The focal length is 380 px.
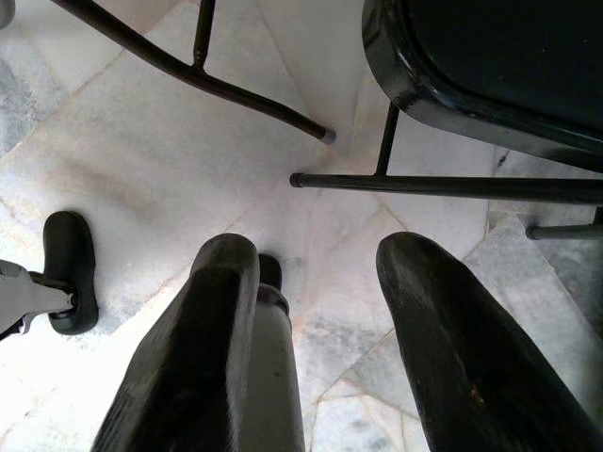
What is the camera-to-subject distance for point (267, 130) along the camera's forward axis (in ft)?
2.03

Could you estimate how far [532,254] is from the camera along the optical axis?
2.144 ft

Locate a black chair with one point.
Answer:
(490, 56)

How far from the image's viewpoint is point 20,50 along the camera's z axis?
600mm

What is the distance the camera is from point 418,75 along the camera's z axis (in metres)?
0.21

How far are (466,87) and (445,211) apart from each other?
1.541ft

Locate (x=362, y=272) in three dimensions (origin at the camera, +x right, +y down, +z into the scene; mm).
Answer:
(98, 85, 638)

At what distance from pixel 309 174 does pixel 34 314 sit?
0.41 m

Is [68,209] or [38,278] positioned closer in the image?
[38,278]

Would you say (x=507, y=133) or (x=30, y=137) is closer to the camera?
(x=507, y=133)

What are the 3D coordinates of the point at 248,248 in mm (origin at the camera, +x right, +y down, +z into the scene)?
(-15, 7, 101)

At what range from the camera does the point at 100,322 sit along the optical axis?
0.63m

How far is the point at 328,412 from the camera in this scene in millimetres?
650

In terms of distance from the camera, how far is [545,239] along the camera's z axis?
2.148 ft

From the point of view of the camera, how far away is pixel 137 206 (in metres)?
0.62

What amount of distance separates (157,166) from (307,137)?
9.76 inches

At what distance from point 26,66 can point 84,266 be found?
332mm

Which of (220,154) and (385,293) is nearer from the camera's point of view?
(385,293)

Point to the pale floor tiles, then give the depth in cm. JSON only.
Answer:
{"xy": [142, 151], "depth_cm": 61.6}
